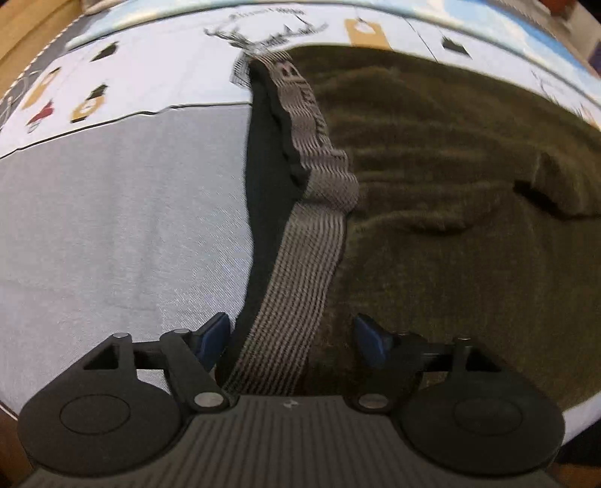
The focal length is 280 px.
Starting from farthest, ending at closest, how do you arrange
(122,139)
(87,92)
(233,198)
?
(87,92)
(122,139)
(233,198)

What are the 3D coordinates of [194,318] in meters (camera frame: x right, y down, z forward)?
(-0.066, 0.046, 0.176)

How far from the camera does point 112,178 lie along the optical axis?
8.70 inches

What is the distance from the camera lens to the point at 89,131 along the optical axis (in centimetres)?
24.9

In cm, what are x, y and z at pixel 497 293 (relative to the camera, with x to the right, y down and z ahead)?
(15.8, 3.2, 17.0)

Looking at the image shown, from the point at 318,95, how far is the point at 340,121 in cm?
3.7

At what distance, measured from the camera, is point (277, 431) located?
0.05m

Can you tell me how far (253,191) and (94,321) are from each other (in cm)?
16.6

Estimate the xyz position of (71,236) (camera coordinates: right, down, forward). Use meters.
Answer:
(-0.208, -0.014, 0.202)

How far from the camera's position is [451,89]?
0.25 meters

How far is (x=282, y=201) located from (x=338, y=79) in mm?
147

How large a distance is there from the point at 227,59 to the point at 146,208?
8.66 inches

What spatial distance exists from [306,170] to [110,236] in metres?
0.17

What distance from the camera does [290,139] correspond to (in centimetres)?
20.0

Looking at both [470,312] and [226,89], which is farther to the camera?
[226,89]

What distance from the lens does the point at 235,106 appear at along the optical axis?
0.24 meters

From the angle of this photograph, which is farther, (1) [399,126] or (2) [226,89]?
(2) [226,89]

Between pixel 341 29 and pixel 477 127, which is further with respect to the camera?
pixel 341 29

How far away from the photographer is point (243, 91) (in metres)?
0.25

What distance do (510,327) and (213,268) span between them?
9.05 inches

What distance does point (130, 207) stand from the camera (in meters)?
0.21

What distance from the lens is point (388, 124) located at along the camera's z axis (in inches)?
8.44

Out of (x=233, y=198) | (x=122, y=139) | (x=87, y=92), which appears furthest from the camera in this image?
(x=87, y=92)
